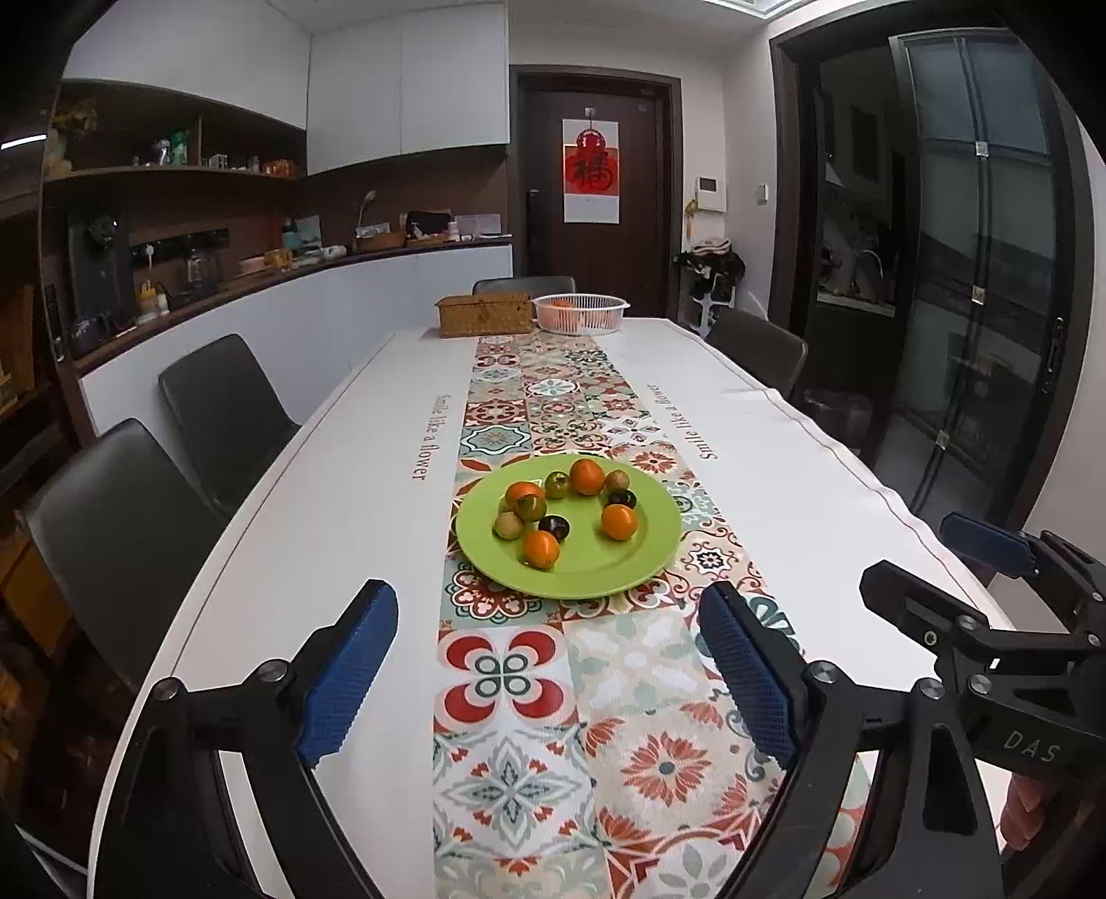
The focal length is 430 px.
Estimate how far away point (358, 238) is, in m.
1.82
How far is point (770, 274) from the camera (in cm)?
172.9
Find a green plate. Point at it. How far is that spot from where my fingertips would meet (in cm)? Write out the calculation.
Where the fingertips would meet: at (547, 581), depth ≈ 13.1 cm
Green plate: at (593, 566), depth ≈ 37.0 cm
Forward = object depth - fingertip depth = 37.0 - 13.1 = 23.9 cm
Right of the fingertips ≈ 4.0 cm
Down from the fingertips ≈ 5.1 cm
Total distance = √(forward² + right² + down²) = √(23.9² + 4.0² + 5.1²) = 24.8 cm
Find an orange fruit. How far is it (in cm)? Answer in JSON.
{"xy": [539, 544], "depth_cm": 36.1}
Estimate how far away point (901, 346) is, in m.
1.07
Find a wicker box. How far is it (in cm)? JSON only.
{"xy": [482, 313], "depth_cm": 107.2}
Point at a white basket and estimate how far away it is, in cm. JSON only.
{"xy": [562, 313], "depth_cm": 105.2}
